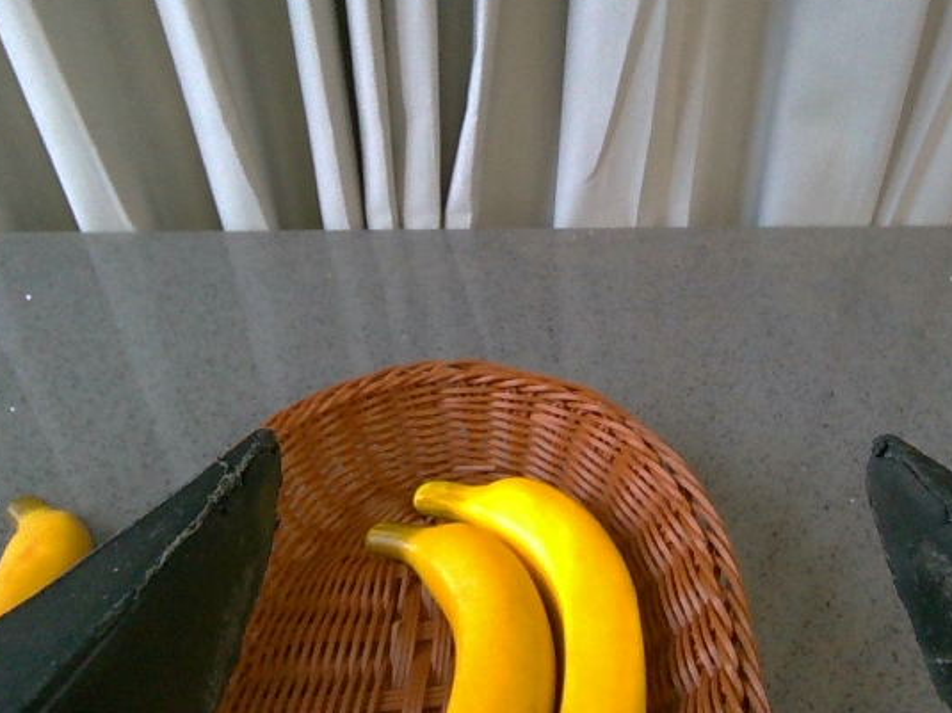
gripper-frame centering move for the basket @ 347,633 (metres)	left by 0.084, then down by 0.221
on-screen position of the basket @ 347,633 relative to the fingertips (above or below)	below
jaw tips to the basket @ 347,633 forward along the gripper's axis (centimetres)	12.1
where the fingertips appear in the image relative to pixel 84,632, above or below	above
